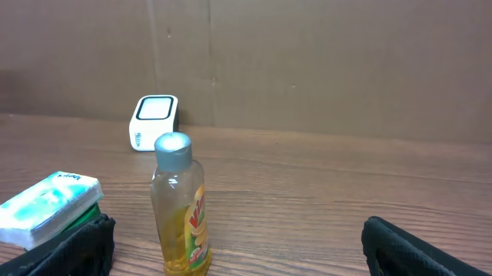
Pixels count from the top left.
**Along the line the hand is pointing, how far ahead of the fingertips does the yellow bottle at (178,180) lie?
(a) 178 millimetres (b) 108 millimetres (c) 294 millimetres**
(b) 108 millimetres

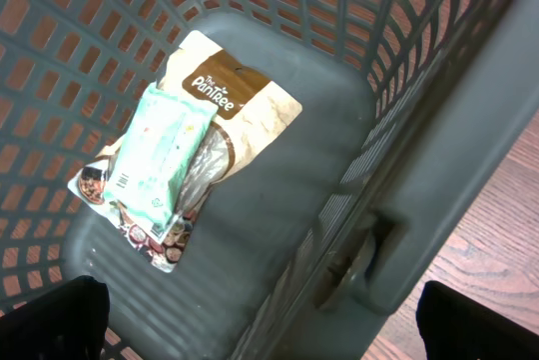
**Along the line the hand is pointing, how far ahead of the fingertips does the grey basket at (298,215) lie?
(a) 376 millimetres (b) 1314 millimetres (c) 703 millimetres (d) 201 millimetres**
(d) 201 millimetres

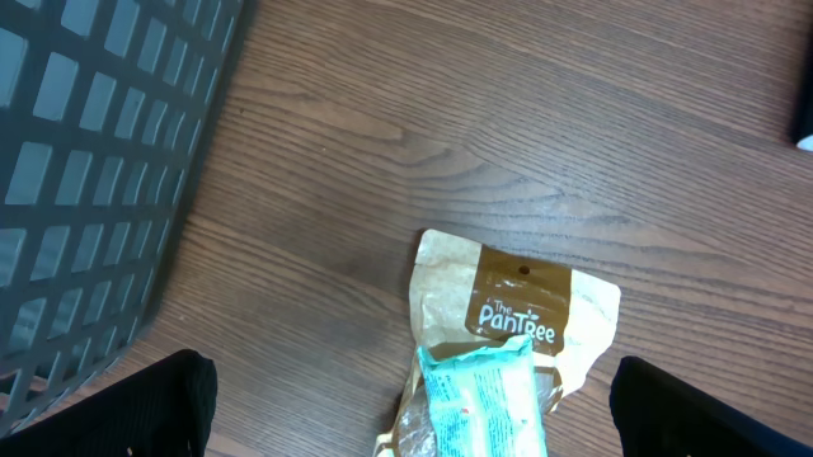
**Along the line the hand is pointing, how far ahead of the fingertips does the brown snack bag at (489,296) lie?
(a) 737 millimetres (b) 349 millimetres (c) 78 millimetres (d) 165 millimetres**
(d) 165 millimetres

